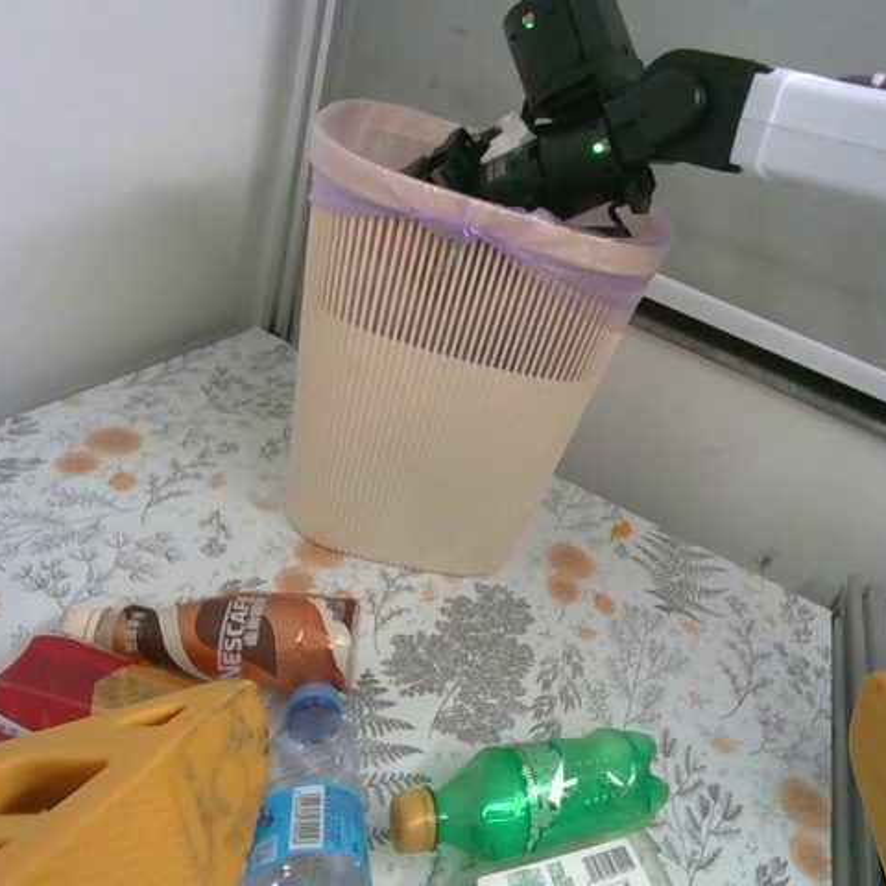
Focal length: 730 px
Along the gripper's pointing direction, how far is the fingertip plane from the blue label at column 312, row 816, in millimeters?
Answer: 151 millimeters
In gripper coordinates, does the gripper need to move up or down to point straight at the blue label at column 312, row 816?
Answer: Down
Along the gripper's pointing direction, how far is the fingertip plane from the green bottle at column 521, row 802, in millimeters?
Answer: 195 millimeters
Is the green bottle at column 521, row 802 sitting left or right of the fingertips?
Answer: Left
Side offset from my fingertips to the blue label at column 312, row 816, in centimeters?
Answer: Left 10.8 centimeters
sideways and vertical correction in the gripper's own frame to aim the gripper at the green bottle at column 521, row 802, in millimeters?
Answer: Left 16 millimeters, down 264 millimeters
